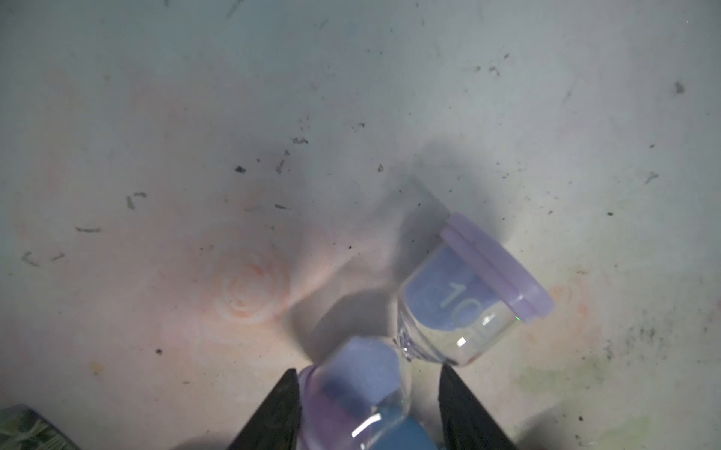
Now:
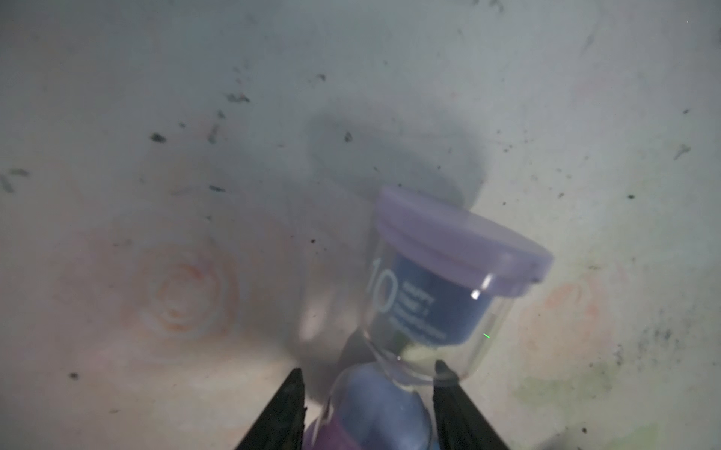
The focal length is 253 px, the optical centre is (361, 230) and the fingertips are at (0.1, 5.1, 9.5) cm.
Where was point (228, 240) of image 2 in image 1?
[285, 245]
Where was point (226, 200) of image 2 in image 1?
[286, 215]
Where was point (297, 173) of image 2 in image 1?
[341, 195]
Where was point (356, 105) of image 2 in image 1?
[387, 145]
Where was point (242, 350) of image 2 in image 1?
[289, 335]
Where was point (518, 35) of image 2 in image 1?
[512, 91]
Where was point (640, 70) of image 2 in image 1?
[611, 116]
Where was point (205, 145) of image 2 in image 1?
[273, 174]
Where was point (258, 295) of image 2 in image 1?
[305, 289]
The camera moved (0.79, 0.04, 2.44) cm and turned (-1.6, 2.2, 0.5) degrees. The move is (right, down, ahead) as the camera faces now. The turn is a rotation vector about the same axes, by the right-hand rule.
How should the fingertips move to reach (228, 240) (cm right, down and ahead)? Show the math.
Match in image 1: (285, 245)
Lens distortion: small
With the camera's turn undone = (285, 245) rotated by (1.6, -2.2, -0.5) degrees = (274, 239)
Shift in x = 274 - 228 = 46 px
Pixels from centre = 274 - 361 = -87 px
Depth = (focal length * move right - pixels from centre * move ahead) / shift = (253 * 0.79 - (-87) * 2.44) / 46 = (199.87 - (-212.28)) / 46 = 412.15 / 46 = 9.0 cm
Right of the camera = (x - centre x) * depth / focal length = (228 - 361) * 9.0 / 253 = -4.7 cm
Down from the camera = (y - centre y) * depth / focal length = (240 - 230) * 9.0 / 253 = 0.4 cm
Offset = (right, down, depth) - fingertips = (-4.7, 0.4, 9.0) - (0.1, 5.1, 9.5) = (-4.8, -4.7, -0.5) cm
Would the fingertips close on that exact spot? no
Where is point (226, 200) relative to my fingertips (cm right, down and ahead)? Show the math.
Match in image 1: (286, 215)
Lens distortion: small
With the camera's turn undone = (286, 215) rotated by (1.6, -2.2, -0.5) degrees = (275, 208)
Shift in x = 275 - 226 = 49 px
Pixels from centre = 275 - 361 = -86 px
Depth = (focal length * move right - pixels from centre * move ahead) / shift = (253 * 0.79 - (-86) * 2.44) / 49 = (199.87 - (-209.84)) / 49 = 409.71 / 49 = 8.4 cm
Right of the camera = (x - centre x) * depth / focal length = (226 - 361) * 8.4 / 253 = -4.5 cm
Down from the camera = (y - centre y) * depth / focal length = (200 - 230) * 8.4 / 253 = -1.0 cm
Offset = (right, down, depth) - fingertips = (-4.5, -1.0, 8.4) - (0.1, 5.1, 9.5) = (-4.6, -6.1, -1.1) cm
Would the fingertips close on that exact spot? no
